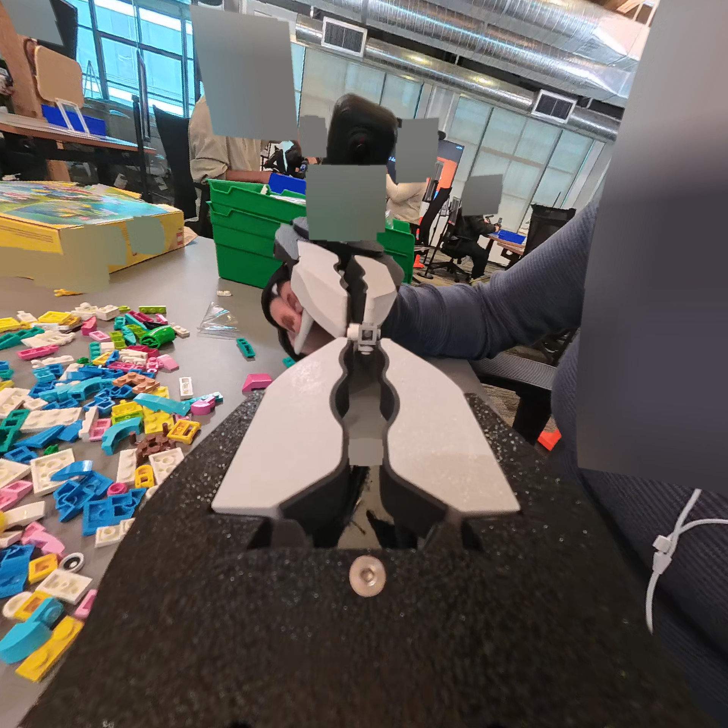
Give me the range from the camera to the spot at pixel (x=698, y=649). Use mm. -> Roughly 179 mm.
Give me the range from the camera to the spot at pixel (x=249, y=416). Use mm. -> Roughly 86 mm.
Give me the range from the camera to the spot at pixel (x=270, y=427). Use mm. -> Roughly 83 mm.
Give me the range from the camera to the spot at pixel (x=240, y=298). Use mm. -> Roughly 417 mm.
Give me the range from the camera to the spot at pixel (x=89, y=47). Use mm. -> Roughly 3964 mm.
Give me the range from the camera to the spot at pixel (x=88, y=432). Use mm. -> Roughly 181 mm.
